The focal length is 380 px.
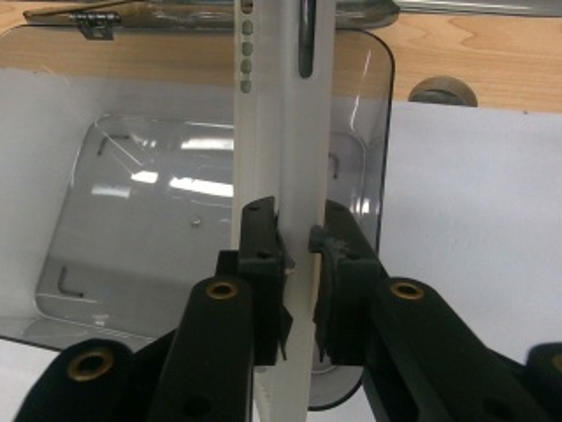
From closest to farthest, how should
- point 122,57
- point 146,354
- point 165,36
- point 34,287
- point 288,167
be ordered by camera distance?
point 146,354, point 288,167, point 165,36, point 122,57, point 34,287

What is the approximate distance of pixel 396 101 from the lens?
0.932 ft

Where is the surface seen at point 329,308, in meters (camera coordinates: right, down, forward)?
(0.010, 0.020, 0.079)

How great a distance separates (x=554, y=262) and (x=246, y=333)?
248 mm

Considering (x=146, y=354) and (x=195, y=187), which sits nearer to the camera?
(x=146, y=354)

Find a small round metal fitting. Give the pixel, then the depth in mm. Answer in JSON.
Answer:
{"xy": [443, 90], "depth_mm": 305}

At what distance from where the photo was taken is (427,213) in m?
0.258

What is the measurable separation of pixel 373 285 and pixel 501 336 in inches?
7.84

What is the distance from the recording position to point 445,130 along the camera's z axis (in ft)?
0.897

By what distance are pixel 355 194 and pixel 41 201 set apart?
22.5 centimetres

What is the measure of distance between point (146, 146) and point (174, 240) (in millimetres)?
81

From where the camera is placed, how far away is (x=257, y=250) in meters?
0.082

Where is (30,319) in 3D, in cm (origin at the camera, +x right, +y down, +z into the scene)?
(-17.9, 7.8, 26.0)

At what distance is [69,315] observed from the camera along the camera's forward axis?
10.26 inches

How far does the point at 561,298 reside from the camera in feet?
0.773

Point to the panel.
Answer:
[281, 132]

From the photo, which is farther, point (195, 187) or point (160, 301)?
point (195, 187)

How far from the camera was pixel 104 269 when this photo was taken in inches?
10.55

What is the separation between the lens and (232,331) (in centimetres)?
6.1
